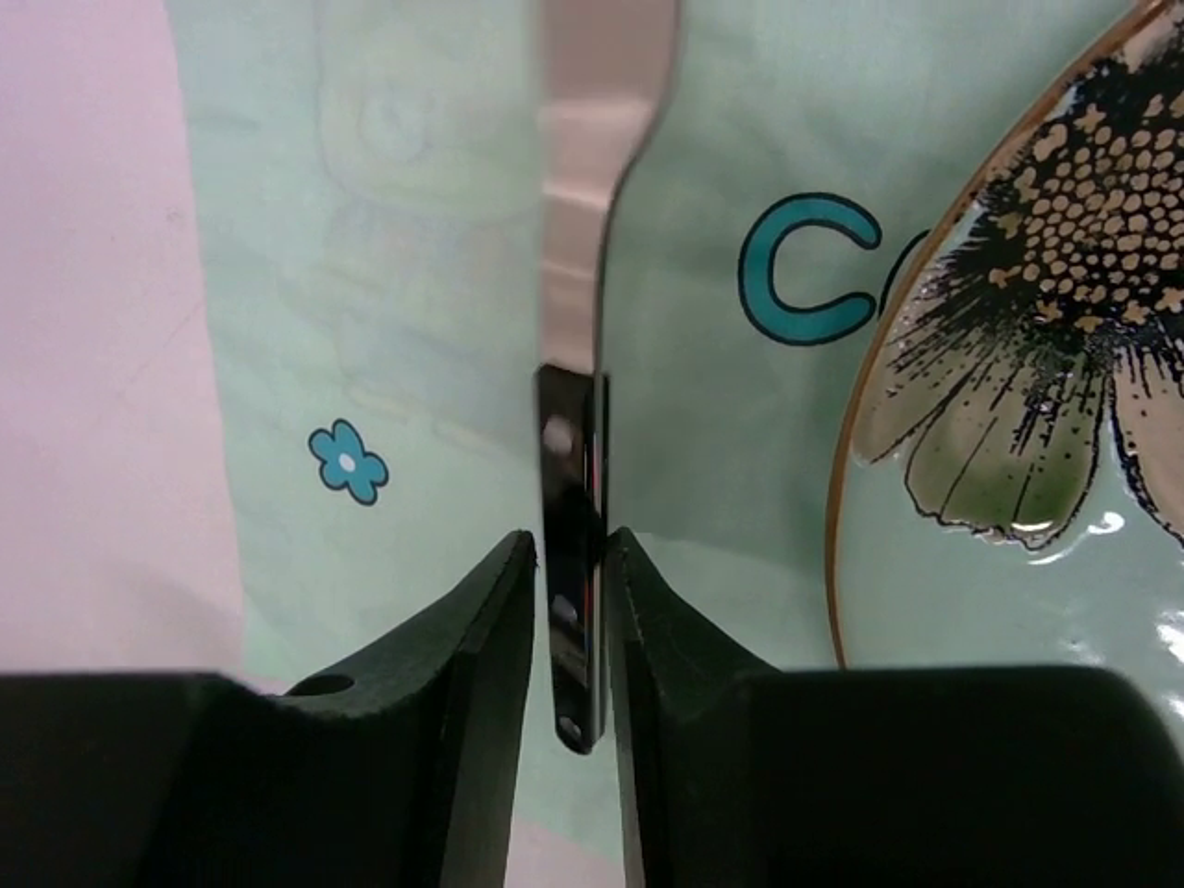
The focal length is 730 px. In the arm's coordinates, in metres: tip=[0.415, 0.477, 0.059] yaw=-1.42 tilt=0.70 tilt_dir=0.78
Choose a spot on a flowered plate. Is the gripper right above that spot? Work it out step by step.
Flowered plate: pixel (1036, 370)
Spot straight below the gripper: (573, 541)
Error right in the image ~ 0.077 m
Error up in the image ~ 0.041 m
Image right, in the arm's axes = (cos(yaw), sin(yaw)) = (cos(-1.42), sin(-1.42)) = (0.150, -0.989)
Image up, in the arm's axes = (-sin(yaw), cos(yaw)) = (0.989, 0.150)
Move = error right * image right + error up * image up = 0.077 * (0.150, -0.989) + 0.041 * (0.989, 0.150) = (0.052, -0.070) m
Target = tip + move = (0.415, 0.477) + (0.052, -0.070) = (0.467, 0.407) m
Length of the move = sqrt(0.052**2 + (-0.070)**2) = 0.087 m
Lined up (within 0.02 m)? 0.087 >= 0.02, so no
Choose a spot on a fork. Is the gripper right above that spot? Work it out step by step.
Fork: pixel (596, 130)
Spot straight below the gripper: (573, 541)
Error right in the image ~ 0.002 m
Error up in the image ~ 0.079 m
Image right, in the arm's axes = (cos(yaw), sin(yaw)) = (cos(-1.42), sin(-1.42)) = (0.150, -0.989)
Image up, in the arm's axes = (-sin(yaw), cos(yaw)) = (0.989, 0.150)
Move = error right * image right + error up * image up = 0.002 * (0.150, -0.989) + 0.079 * (0.989, 0.150) = (0.078, 0.010) m
Target = tip + move = (0.415, 0.477) + (0.078, 0.010) = (0.493, 0.487) m
Length of the move = sqrt(0.078**2 + 0.010**2) = 0.079 m
Lined up (within 0.02 m)? 0.079 >= 0.02, so no
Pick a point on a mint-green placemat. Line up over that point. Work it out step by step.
Mint-green placemat: pixel (370, 241)
Spot straight below the gripper: (573, 541)
Error right in the image ~ -0.058 m
Error up in the image ~ 0.058 m
Image right, in the arm's axes = (cos(yaw), sin(yaw)) = (cos(-1.42), sin(-1.42)) = (0.150, -0.989)
Image up, in the arm's axes = (-sin(yaw), cos(yaw)) = (0.989, 0.150)
Move = error right * image right + error up * image up = -0.058 * (0.150, -0.989) + 0.058 * (0.989, 0.150) = (0.049, 0.066) m
Target = tip + move = (0.415, 0.477) + (0.049, 0.066) = (0.464, 0.543) m
Length of the move = sqrt(0.049**2 + 0.066**2) = 0.082 m
Already lined up (within 0.02 m)? 0.082 >= 0.02, so no
